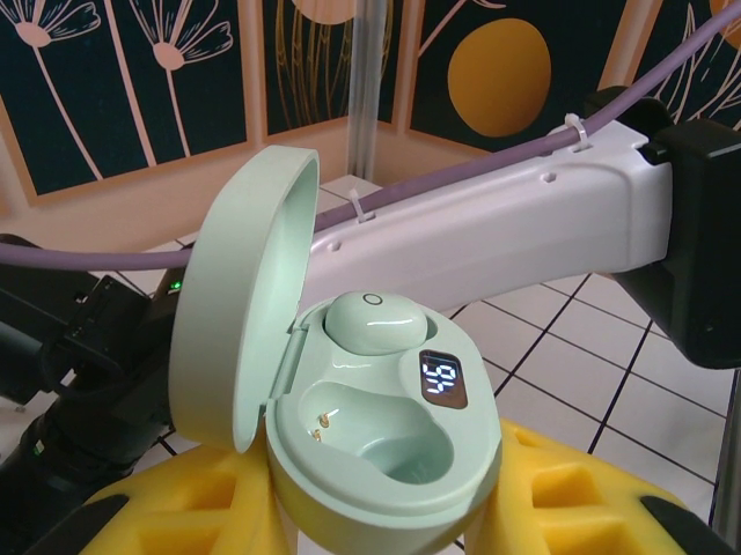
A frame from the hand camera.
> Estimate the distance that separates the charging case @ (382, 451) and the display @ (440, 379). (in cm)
1.7cm
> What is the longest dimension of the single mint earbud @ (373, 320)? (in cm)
2.1cm
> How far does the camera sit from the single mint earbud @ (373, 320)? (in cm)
9.0cm
